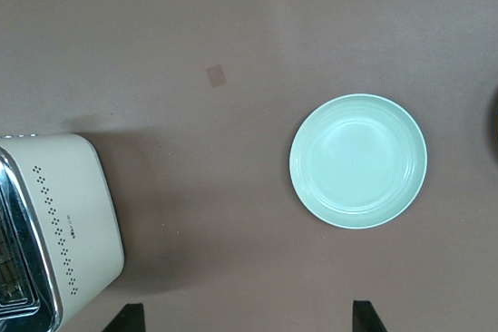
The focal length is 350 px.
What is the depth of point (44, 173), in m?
0.425
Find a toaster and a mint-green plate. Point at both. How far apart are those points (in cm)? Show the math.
Toaster: pixel (51, 249), depth ≈ 41.2 cm
Mint-green plate: pixel (357, 151), depth ≈ 52.8 cm
Difference in the image plane ≈ 40.9 cm
Depth difference = 52.8 - 41.2 = 11.6 cm
Distance = sqrt(difference in the image plane^2 + depth difference^2) = sqrt(40.9^2 + 11.6^2) = 42.5 cm
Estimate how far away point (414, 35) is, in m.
0.503
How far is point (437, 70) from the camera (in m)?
0.509
